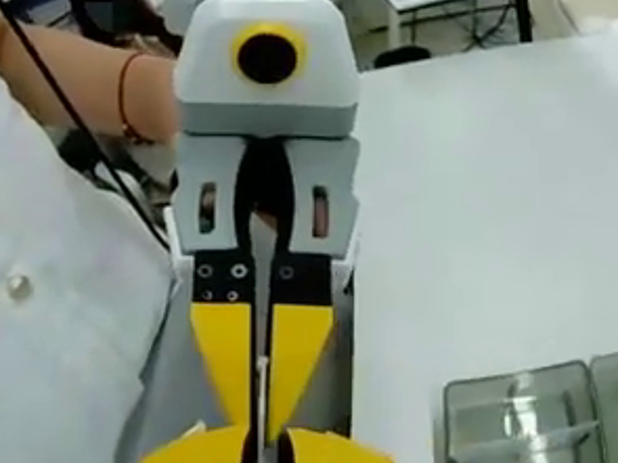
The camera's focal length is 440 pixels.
(1) Could you estimate how far the spot at (591, 204) is from the camera? Report lengths in centimetres.
Solution: The spot at (591, 204) appears at a camera distance of 43.2 centimeters.
(2) Estimate the camera's range to the spot at (593, 411). Report lengths in centimetres.
Solution: Along the camera's viewing axis, the spot at (593, 411) is 26.1 centimeters out.
(3) Tell which is farther away: the spot at (193, 122) or the spot at (72, 189).
Solution: When the spot at (193, 122) and the spot at (72, 189) are compared by camera distance, the farther is the spot at (72, 189).
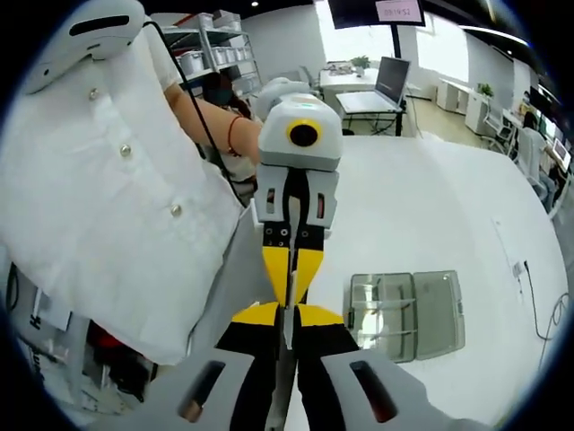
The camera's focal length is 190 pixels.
(4) Could you estimate how far the spot at (140, 317) is from the camera? Report lengths in centimetres.
Solution: The spot at (140, 317) appears at a camera distance of 12.8 centimeters.
(5) Estimate the camera's range to the spot at (319, 277). Report lengths in centimetres.
Solution: Along the camera's viewing axis, the spot at (319, 277) is 36.8 centimeters out.
(6) Tell which is farther away: the spot at (334, 342) or the spot at (376, 112).
Solution: When the spot at (334, 342) and the spot at (376, 112) are compared by camera distance, the farther is the spot at (376, 112).
